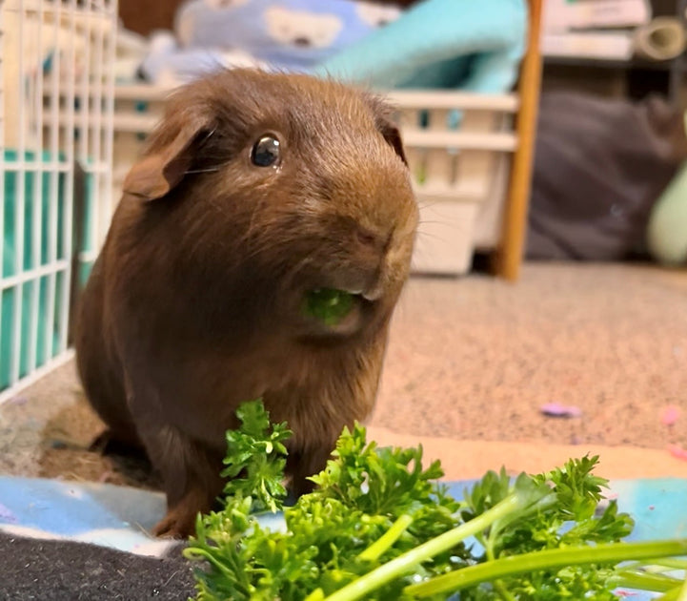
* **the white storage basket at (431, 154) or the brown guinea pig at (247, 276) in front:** brown guinea pig
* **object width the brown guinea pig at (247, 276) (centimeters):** 9.1
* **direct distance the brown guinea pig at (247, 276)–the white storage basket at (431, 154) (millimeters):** 600
